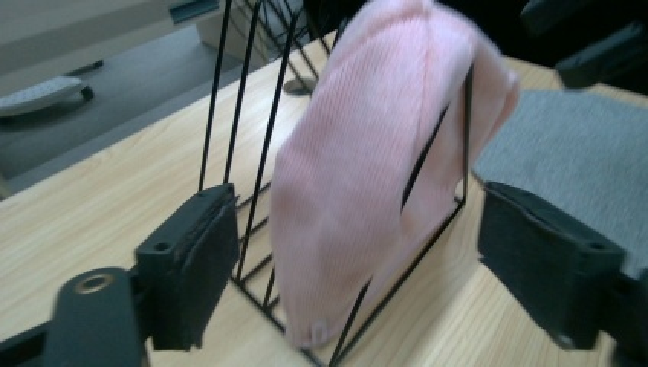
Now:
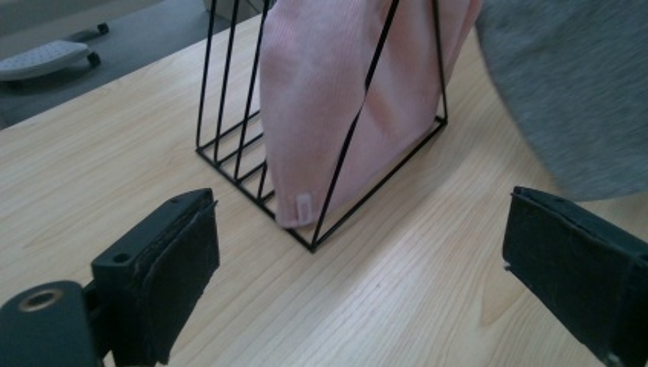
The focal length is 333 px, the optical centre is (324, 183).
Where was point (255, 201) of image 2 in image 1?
[261, 307]
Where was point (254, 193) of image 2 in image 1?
[260, 297]
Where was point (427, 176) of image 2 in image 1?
[450, 271]
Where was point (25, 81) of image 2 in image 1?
[16, 117]
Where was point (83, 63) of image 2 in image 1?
[76, 97]
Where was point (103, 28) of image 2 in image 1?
[98, 63]
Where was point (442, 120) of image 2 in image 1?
[461, 200]
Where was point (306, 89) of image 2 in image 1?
[329, 241]
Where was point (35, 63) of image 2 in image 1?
[27, 99]
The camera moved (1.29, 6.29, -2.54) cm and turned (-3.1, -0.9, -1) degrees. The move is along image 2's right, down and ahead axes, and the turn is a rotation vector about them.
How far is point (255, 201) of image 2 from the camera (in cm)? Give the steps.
In image 1: (261, 307)
Lens distortion: small
Corrected for the turn = (261, 307) rotated by (3.1, 0.9, 1) degrees = (266, 286)
Parallax in y = 286 - 201 = 85 px
Pixels from centre = 286 - 183 = 103 px
Depth = (focal length · move down - pixels from centre · move ahead) / parallax = (333 · 6.29 - 103 · (-2.54)) / 85 = (2094.57 - (-261.62)) / 85 = 2356.19 / 85 = 27.7 cm
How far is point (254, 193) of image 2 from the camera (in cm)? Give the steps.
In image 1: (260, 297)
Lens distortion: small
Corrected for the turn = (260, 297) rotated by (3.1, 0.9, 1) degrees = (265, 276)
Parallax in y = 276 - 193 = 83 px
Pixels from centre = 276 - 183 = 93 px
Depth = (focal length · move down - pixels from centre · move ahead) / parallax = (333 · 6.29 - 93 · (-2.54)) / 83 = (2094.57 - (-236.22)) / 83 = 2330.79 / 83 = 28.1 cm
